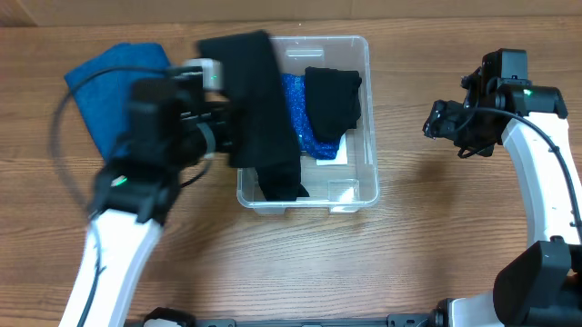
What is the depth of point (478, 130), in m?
0.648
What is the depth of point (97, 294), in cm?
40.6
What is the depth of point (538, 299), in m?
0.429
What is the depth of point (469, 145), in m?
0.712
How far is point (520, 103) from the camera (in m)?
0.527
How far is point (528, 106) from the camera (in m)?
0.524
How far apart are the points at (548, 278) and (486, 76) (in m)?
0.332
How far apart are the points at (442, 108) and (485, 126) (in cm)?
11.5
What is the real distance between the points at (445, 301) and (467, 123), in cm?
30.1
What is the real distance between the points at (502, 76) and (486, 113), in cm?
7.3
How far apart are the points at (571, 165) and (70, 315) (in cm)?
55.9
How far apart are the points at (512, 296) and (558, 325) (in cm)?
5.2
